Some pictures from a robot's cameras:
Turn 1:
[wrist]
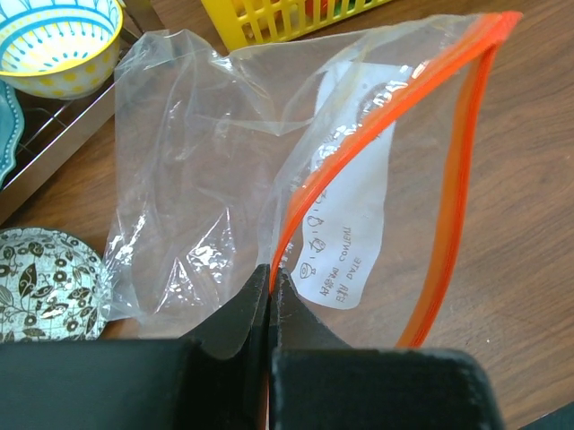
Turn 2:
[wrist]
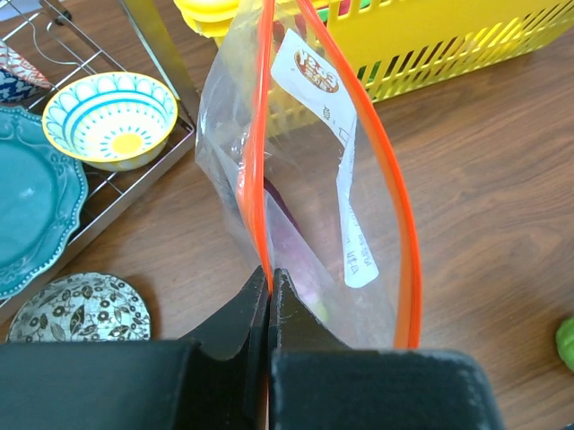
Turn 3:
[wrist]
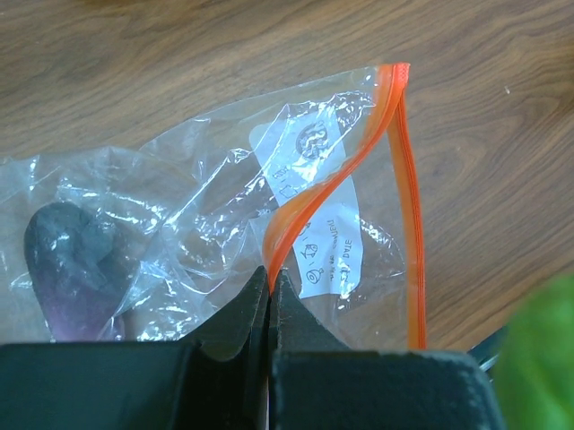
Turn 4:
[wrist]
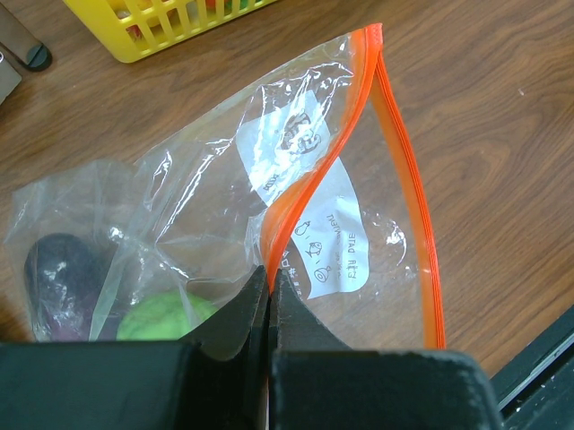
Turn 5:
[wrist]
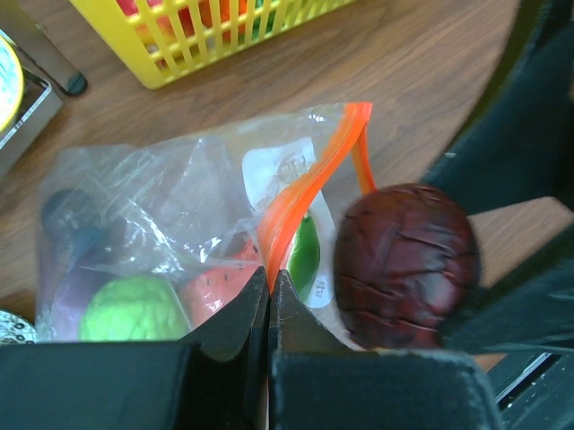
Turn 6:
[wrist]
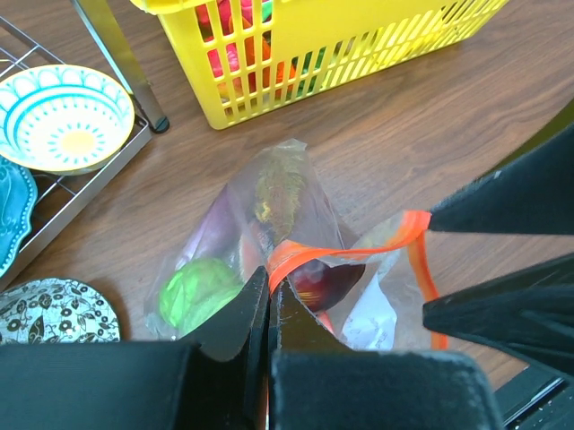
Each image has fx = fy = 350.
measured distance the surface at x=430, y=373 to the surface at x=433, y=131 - 46.0 cm
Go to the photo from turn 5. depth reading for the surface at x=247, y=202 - 28.6 cm
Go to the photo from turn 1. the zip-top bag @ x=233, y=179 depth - 32.0 cm
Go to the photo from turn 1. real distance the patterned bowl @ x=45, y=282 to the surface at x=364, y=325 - 28.5 cm
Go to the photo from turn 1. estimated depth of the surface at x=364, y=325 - 30.2 cm
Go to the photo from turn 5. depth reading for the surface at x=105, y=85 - 31.4 cm
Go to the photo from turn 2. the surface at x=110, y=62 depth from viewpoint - 43.2 cm
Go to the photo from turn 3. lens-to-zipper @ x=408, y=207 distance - 31.1 cm
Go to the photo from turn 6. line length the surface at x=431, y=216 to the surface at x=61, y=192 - 37.0 cm
